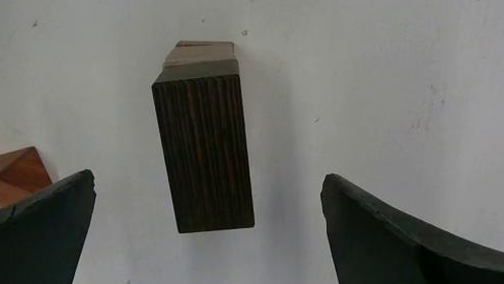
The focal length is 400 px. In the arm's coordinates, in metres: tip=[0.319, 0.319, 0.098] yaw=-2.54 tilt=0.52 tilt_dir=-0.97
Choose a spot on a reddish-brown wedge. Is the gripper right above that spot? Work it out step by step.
Reddish-brown wedge: at (2, 176)
Spot straight below the gripper: (206, 181)
Gap right in the image ≈ -0.108 m
Gap up in the image ≈ -0.023 m
Image right, in the arm's axes = (cos(yaw), sin(yaw)) = (cos(-2.54), sin(-2.54)) = (-0.824, -0.566)
Image up, in the arm's axes = (-sin(yaw), cos(yaw)) = (0.566, -0.824)
Move = gap right × image right + gap up × image up = -0.108 × (-0.824, -0.566) + (-0.023) × (0.566, -0.824) = (0.076, 0.080) m
Goal = tip + move = (0.319, 0.319) + (0.076, 0.080) = (0.395, 0.399) m
Length of the move = √(0.076² + 0.080²) = 0.110 m
Lined up (within 0.02 m)? 0.110 ≥ 0.02, so no
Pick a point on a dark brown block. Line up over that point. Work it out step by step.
Dark brown block: at (205, 144)
Spot straight below the gripper: (206, 181)
Gap right in the image ≈ 0.001 m
Gap up in the image ≈ 0.017 m
Image right, in the arm's axes = (cos(yaw), sin(yaw)) = (cos(-2.54), sin(-2.54)) = (-0.824, -0.566)
Image up, in the arm's axes = (-sin(yaw), cos(yaw)) = (0.566, -0.824)
Move = gap right × image right + gap up × image up = 0.001 × (-0.824, -0.566) + 0.017 × (0.566, -0.824) = (0.009, -0.015) m
Goal = tip + move = (0.319, 0.319) + (0.009, -0.015) = (0.328, 0.304) m
Length of the move = √(0.009² + (-0.015)²) = 0.017 m
Lined up already (within 0.02 m)? 0.017 < 0.02, so yes
